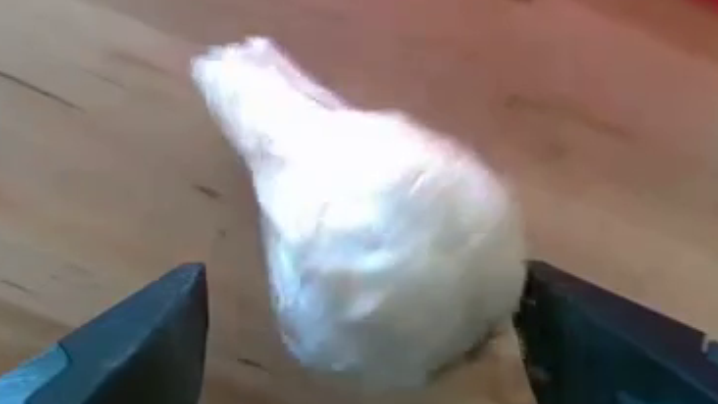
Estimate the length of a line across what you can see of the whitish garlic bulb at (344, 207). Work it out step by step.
Actual size ≈ 3.6 cm
Opposite edges: (262, 236), (481, 161)
Apparent size = √((481 - 262)² + (236 - 161)²) = 231 px
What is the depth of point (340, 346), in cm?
9.2
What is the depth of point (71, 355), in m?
0.070
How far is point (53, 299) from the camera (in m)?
0.117
